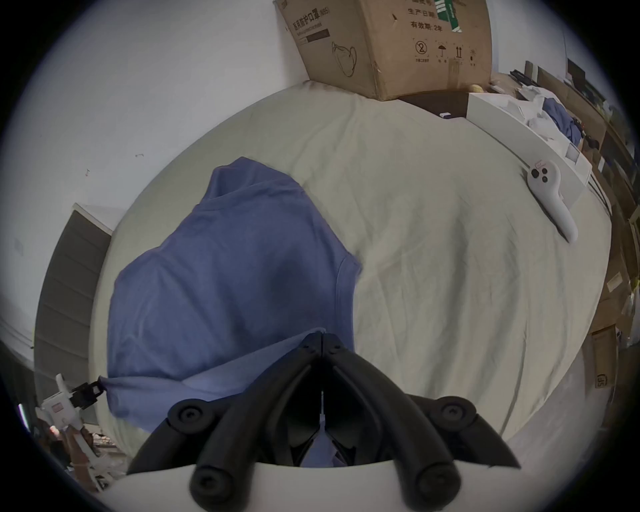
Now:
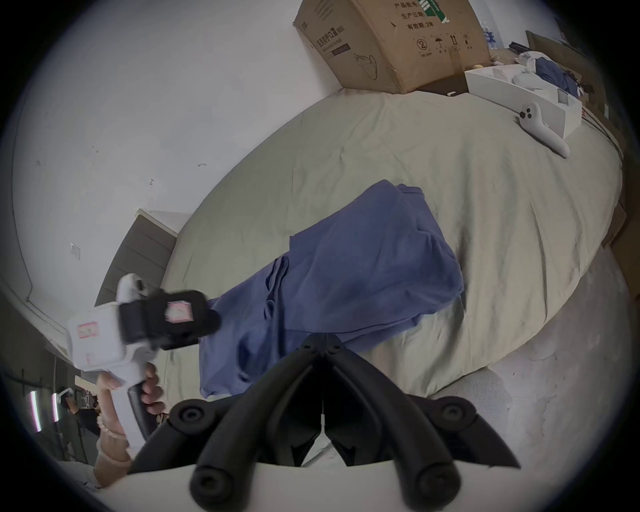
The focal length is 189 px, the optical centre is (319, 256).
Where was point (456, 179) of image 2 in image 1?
[444, 275]
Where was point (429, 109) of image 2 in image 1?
[414, 131]
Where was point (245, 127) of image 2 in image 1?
[191, 113]
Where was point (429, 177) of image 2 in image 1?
[405, 262]
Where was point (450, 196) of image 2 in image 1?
[430, 305]
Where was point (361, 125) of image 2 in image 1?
[319, 137]
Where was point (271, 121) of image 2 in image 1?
[221, 109]
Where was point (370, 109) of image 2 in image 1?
[336, 115]
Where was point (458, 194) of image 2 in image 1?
[442, 304]
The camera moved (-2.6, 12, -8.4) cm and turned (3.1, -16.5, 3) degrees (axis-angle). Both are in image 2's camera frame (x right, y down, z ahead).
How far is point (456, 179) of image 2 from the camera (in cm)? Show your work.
Match in image 1: (444, 275)
Lens distortion: too large to triangulate
Estimated depth ~ 19.8 cm
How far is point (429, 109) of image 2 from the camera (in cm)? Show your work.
Match in image 1: (414, 131)
Lens distortion: too large to triangulate
Estimated depth ~ 29.9 cm
